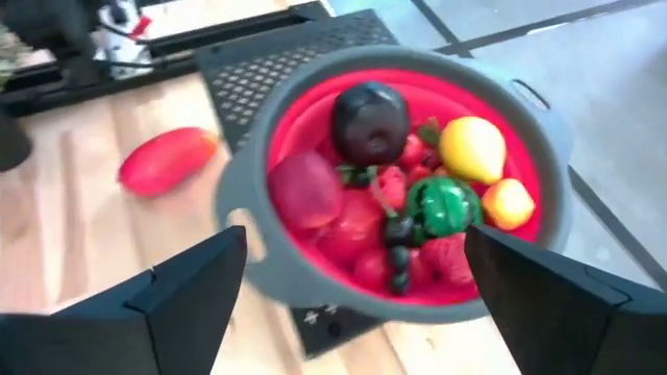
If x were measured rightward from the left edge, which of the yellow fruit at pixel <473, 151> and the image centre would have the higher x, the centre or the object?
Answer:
the object
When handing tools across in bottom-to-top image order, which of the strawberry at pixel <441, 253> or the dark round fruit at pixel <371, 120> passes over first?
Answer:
the strawberry
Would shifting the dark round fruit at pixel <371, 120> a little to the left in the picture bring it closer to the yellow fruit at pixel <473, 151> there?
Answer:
no
